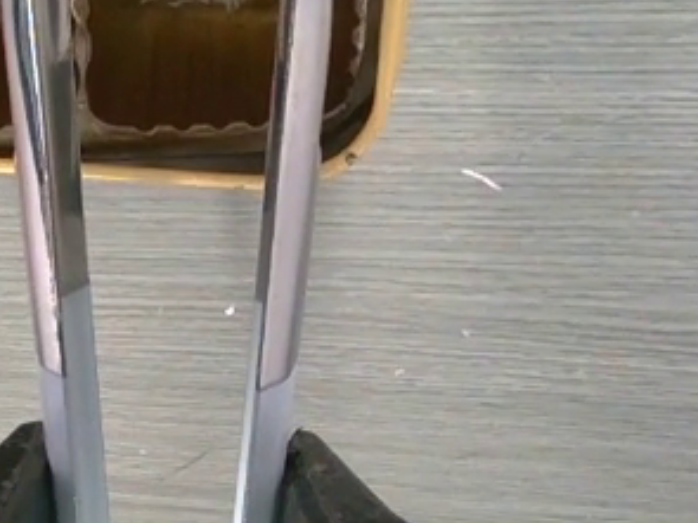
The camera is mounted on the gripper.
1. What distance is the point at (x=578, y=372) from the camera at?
about 28 centimeters
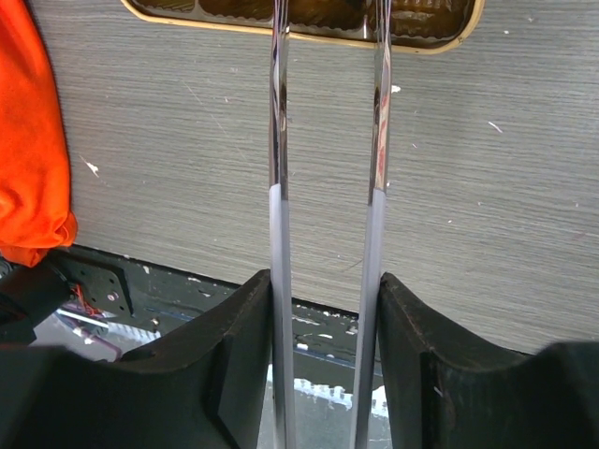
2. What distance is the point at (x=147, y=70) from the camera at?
about 30 centimeters
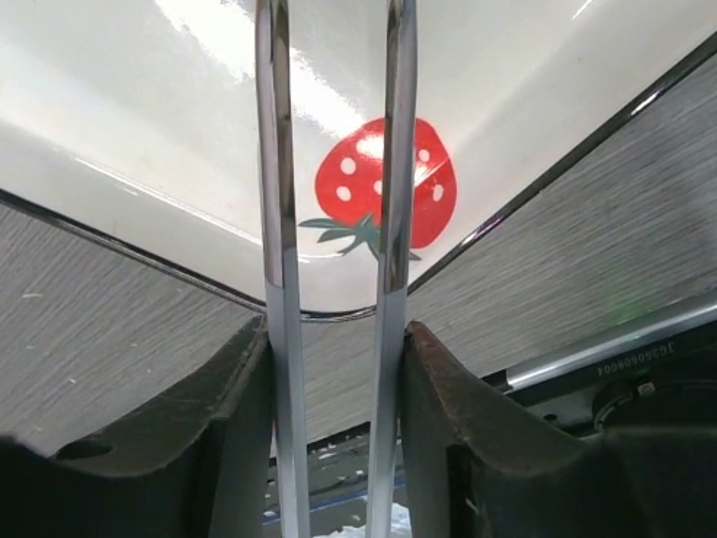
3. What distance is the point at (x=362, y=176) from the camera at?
about 20 centimeters
